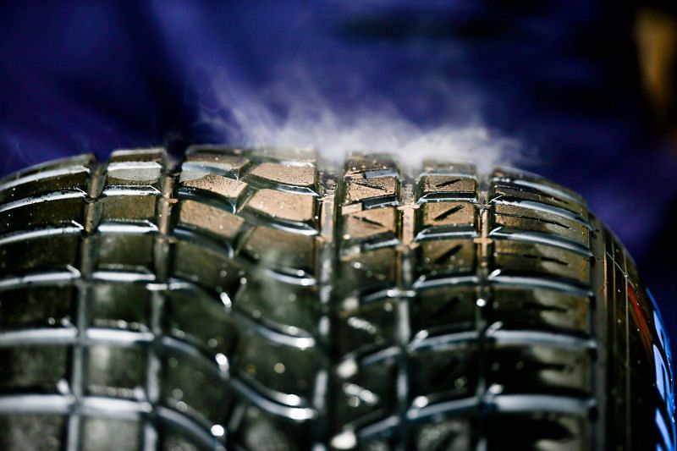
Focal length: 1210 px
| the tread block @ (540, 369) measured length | 5.2 cm |
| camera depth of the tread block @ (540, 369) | 61.7 cm |
